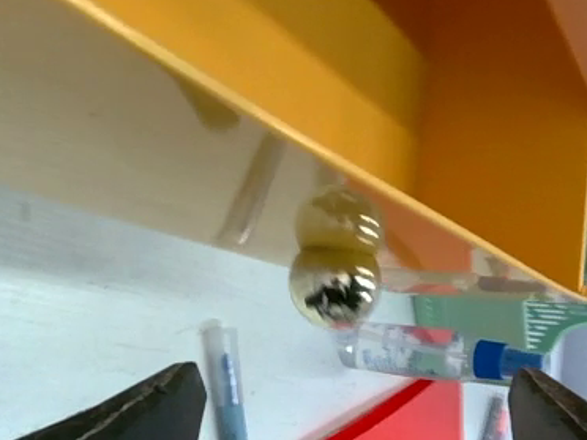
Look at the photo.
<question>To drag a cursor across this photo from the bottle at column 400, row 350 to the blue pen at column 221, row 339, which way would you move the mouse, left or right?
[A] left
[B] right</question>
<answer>[A] left</answer>
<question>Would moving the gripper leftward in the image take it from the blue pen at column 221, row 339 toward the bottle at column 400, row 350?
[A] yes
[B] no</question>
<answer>[B] no</answer>
